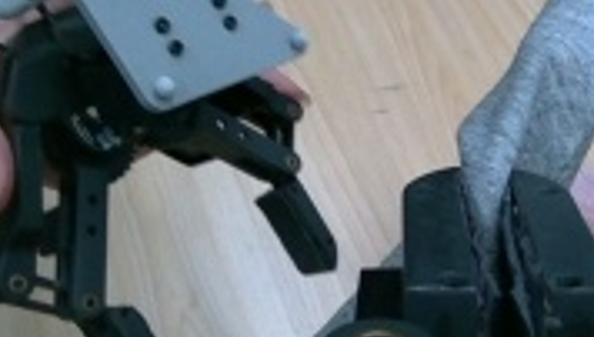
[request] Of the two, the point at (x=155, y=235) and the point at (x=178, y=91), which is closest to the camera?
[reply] The point at (x=178, y=91), I think.
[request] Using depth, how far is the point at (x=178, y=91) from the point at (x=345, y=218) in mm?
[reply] The distance is about 272 mm.
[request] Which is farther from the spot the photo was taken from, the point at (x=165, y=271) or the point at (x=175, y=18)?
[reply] the point at (x=165, y=271)
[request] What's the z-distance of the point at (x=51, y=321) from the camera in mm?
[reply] Close to 420 mm.
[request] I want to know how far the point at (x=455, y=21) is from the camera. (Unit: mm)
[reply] Looks like 589 mm.
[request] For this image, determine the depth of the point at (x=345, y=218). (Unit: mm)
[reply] 469 mm.
